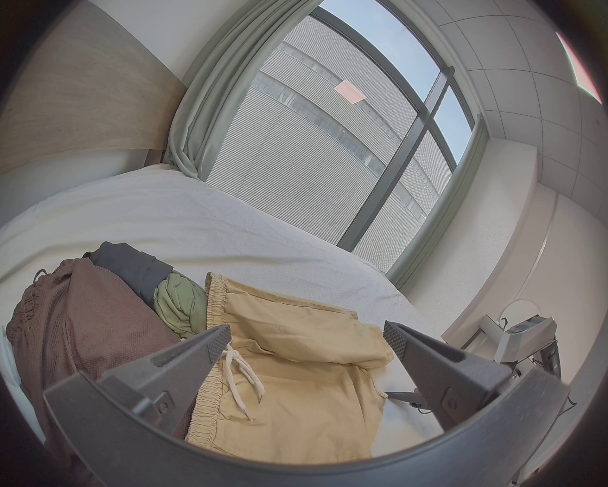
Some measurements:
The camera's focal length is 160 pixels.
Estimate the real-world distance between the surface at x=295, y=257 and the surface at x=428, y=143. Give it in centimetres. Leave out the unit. 181.9
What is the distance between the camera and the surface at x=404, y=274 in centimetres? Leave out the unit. 177.3
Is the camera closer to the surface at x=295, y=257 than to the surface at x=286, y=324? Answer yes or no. no
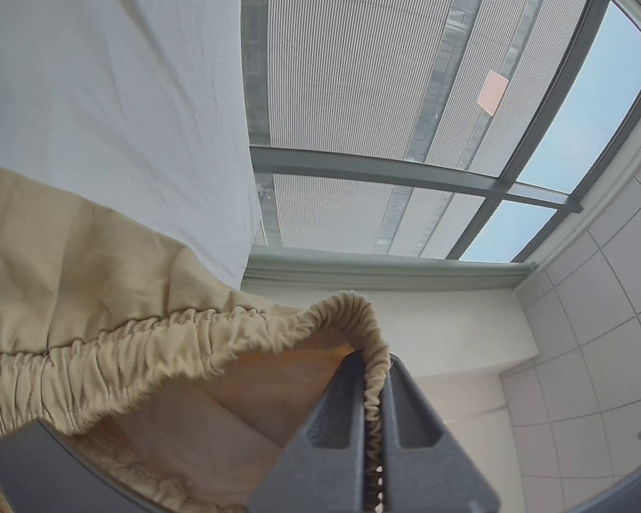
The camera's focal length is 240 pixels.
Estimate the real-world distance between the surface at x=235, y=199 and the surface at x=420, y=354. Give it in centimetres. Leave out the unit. 180.1
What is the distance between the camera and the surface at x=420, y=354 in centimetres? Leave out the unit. 186.5
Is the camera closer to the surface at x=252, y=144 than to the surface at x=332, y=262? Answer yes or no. yes
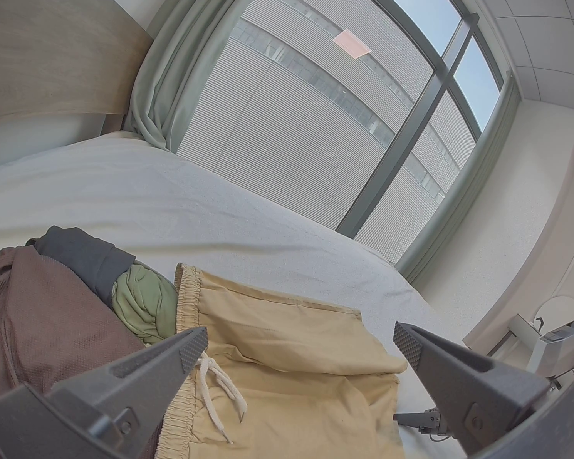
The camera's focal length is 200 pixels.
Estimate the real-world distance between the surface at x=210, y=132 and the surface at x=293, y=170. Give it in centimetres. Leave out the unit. 56.3
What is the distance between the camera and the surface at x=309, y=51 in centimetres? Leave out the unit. 92.5
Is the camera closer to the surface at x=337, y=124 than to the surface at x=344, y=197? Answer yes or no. yes
